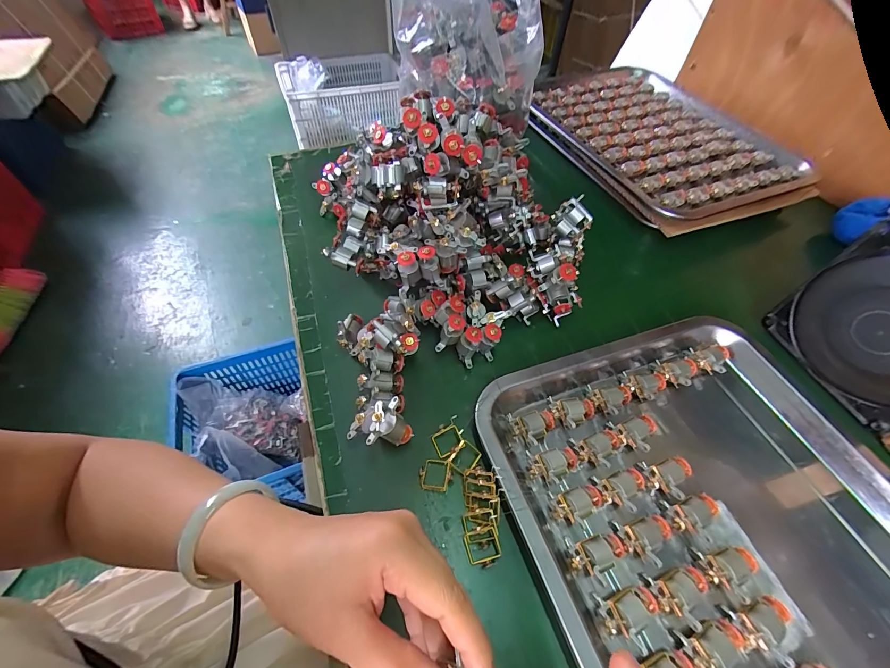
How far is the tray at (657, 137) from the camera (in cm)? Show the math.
Endpoints: (532, 97), (817, 181)
Real size: about 40.0 cm
Apparent size = sqrt((817 - 532)^2 + (181 - 97)^2) = 297 px
Focal length: about 370 px
Depth = focal length * real size / apparent size = 370 * 40.0 / 297 = 49.8 cm
